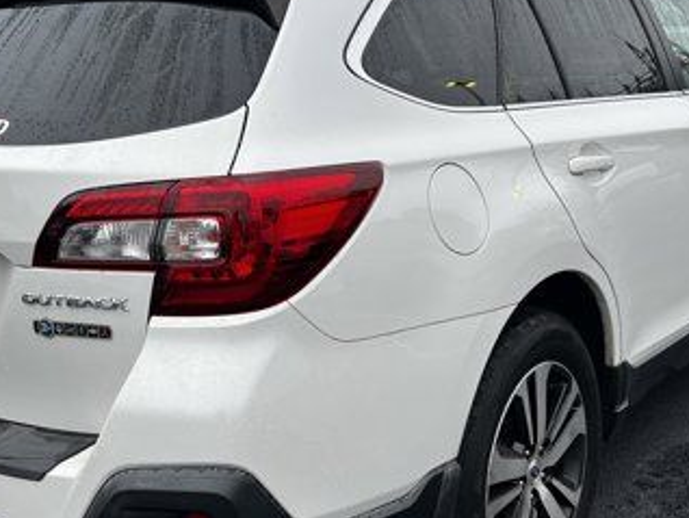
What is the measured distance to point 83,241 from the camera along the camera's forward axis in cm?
207

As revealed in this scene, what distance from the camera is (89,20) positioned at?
2.42 m

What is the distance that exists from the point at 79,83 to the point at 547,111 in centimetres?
120

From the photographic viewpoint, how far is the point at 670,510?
351 cm

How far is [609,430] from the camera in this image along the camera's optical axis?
10.5 ft

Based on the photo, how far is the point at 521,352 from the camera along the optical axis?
257 centimetres

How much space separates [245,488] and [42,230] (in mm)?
627

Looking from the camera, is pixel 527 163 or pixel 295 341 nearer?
pixel 295 341

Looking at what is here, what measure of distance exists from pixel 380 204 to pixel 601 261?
0.94 meters

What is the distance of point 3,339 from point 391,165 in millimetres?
854

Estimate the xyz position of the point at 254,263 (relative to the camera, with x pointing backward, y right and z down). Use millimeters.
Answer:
(-2020, -165, 8)

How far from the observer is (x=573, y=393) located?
9.47ft

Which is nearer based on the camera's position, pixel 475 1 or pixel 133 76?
pixel 133 76

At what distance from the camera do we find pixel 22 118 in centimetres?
230

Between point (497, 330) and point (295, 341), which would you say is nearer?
point (295, 341)

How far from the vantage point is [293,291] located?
2.05 m

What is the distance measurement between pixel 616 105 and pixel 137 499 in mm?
1867

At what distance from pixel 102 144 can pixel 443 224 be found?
2.34 feet

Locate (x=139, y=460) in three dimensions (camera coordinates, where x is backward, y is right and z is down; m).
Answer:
(-1.99, -0.37, 0.36)

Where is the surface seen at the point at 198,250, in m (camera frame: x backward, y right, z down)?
(-2.01, -0.27, -0.02)

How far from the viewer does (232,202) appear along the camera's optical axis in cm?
202
